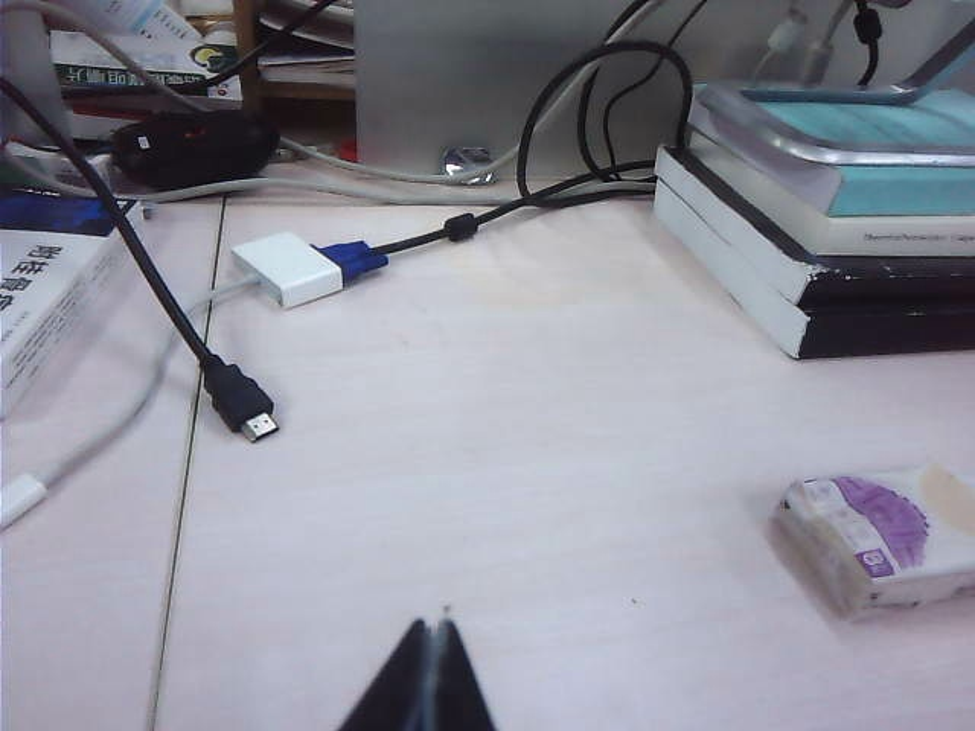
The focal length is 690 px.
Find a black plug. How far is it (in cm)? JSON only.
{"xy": [241, 404], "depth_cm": 30.4}
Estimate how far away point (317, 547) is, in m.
0.260
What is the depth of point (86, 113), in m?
0.507
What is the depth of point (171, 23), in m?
0.573
